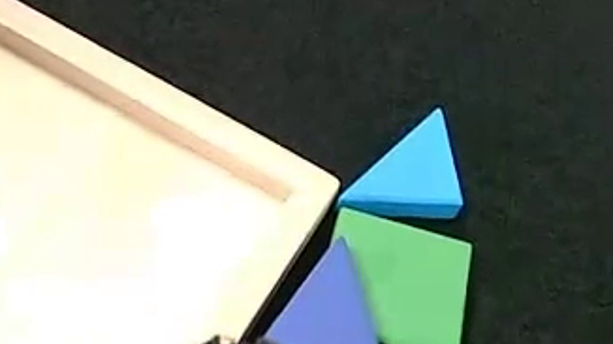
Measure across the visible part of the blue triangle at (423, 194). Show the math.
True span ≈ 2.3 cm
Edge pixels: (387, 154), (444, 217)
Span in pixels = √((444 − 387)² + (217 − 154)²) = 85 px
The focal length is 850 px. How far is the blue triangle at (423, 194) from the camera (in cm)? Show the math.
Depth = focal length × true span / span in pixels = 850 × 2.3 / 85 = 23.0 cm
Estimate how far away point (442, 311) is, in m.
0.209
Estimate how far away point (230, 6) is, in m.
0.257
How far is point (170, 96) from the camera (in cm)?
22.9
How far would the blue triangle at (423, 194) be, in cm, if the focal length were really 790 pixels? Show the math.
Depth = focal length × true span / span in pixels = 790 × 2.3 / 85 = 21.4 cm
